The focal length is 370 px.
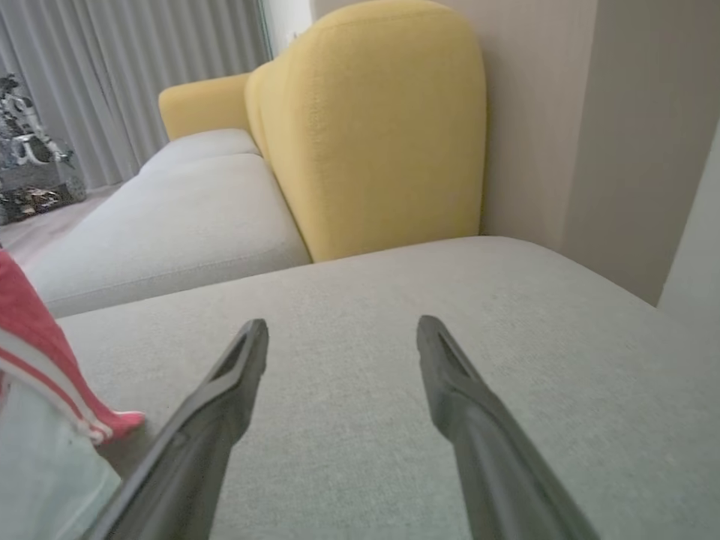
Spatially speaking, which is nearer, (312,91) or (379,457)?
(379,457)

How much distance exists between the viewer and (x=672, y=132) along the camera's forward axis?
527 millimetres

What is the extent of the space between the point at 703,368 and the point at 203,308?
0.454 m

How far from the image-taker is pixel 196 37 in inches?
124.20

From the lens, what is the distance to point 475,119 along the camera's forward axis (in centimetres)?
60.5

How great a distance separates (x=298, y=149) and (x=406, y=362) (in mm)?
440

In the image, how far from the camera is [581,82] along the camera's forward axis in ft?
1.547

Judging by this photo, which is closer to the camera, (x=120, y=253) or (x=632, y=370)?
(x=632, y=370)

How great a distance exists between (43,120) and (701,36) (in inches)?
163.11

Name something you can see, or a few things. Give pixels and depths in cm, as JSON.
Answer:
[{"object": "yellow backrest", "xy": [373, 127], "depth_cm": 56.3}]

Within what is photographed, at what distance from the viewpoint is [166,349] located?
336 mm

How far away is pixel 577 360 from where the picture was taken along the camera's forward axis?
292 mm

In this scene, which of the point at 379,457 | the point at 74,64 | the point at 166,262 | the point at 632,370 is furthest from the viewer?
the point at 74,64

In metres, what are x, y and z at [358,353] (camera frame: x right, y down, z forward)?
(-0.001, 0.072, 0.312)

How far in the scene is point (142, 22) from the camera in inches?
118.18

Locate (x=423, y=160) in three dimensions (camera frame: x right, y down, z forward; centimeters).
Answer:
(9.9, -17.0, 60.2)

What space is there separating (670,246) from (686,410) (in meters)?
0.494

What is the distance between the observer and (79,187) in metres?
2.894
